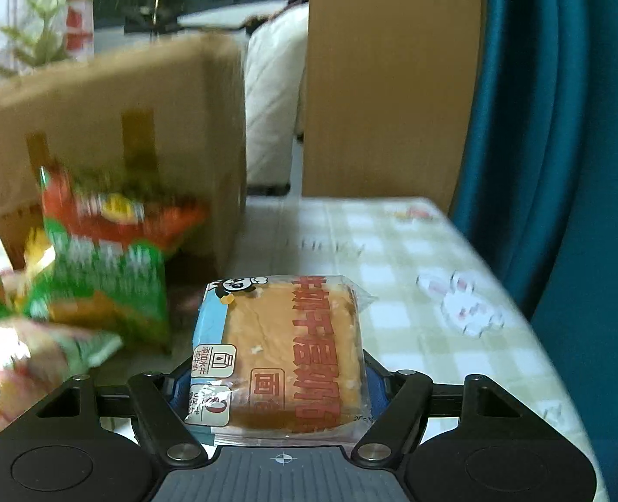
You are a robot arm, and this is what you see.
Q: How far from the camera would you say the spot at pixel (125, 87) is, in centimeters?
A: Looks like 19.6 centimeters.
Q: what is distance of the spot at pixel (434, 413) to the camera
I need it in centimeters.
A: Maybe 8.1 centimeters.
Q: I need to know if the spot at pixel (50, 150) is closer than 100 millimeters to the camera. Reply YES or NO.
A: NO
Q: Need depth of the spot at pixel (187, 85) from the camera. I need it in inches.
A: Close to 8.1 inches.
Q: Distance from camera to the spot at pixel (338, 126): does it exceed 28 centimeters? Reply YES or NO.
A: YES
